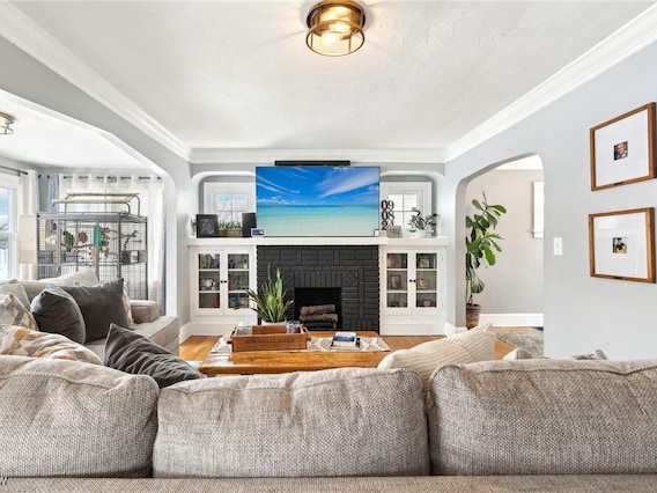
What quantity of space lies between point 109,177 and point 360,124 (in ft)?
12.2

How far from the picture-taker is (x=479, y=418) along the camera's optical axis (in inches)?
27.5

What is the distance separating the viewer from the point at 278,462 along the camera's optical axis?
0.66m

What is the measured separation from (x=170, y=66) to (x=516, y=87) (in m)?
2.44

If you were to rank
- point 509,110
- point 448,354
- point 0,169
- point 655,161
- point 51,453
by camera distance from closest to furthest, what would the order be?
1. point 51,453
2. point 448,354
3. point 655,161
4. point 509,110
5. point 0,169

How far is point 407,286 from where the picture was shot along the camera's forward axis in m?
4.66

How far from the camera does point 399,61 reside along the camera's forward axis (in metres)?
2.25

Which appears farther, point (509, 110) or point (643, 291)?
point (509, 110)

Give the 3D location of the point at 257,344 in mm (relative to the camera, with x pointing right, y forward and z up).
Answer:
(-469, 2312, -640)

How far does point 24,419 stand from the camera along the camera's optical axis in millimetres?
641

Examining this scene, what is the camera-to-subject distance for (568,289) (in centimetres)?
255

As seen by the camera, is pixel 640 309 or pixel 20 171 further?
pixel 20 171

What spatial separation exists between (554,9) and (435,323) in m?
3.60

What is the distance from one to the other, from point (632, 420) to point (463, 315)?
401cm

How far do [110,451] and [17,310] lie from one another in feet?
5.61

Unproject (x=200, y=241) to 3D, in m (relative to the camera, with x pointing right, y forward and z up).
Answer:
(-1.63, 4.45, 0.07)

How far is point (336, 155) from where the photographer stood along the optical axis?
4.41 meters

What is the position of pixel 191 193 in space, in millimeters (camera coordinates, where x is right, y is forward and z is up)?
(-1779, 4528, 681)

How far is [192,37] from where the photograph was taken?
1.92 m

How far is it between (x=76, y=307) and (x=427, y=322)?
3833 mm

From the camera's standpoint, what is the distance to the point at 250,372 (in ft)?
6.67

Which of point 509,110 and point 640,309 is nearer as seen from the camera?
point 640,309

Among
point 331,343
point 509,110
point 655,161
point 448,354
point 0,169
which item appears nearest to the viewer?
point 448,354
